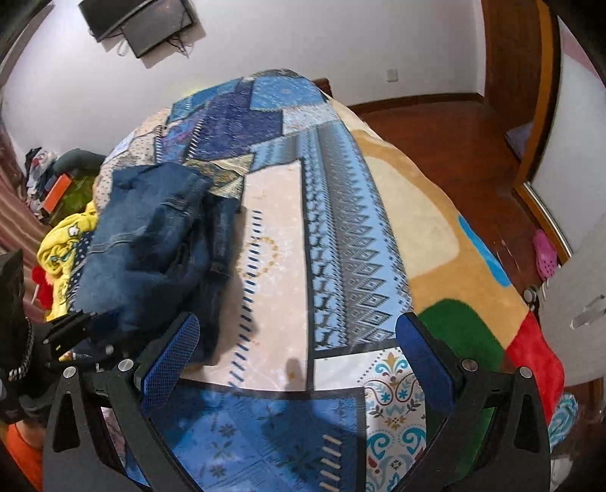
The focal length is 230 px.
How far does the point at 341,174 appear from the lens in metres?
0.277

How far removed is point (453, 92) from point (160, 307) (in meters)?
2.155

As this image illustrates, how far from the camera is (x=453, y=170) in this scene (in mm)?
915

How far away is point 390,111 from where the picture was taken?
4.365ft

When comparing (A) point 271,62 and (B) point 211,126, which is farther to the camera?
(A) point 271,62

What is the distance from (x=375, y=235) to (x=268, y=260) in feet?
0.369

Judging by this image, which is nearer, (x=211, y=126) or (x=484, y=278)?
(x=484, y=278)

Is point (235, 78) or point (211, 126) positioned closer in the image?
point (211, 126)

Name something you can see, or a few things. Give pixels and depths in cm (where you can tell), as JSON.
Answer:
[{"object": "wall screen", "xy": [143, 19]}, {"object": "bedspread", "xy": [341, 235], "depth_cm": 22.5}, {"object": "jacket", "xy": [147, 242]}]

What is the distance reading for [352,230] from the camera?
222 mm

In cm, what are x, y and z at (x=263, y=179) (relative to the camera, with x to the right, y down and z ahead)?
(-4.6, -10.4, 33.2)

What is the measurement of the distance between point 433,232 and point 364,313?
11.0 centimetres

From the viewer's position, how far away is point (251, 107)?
516 mm

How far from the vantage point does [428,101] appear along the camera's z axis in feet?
4.208

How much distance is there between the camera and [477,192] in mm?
809

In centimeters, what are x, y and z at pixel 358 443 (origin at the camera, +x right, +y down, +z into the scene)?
(4.6, 13.9, 12.1)

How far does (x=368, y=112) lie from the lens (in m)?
1.378

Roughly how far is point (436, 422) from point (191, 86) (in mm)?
1661
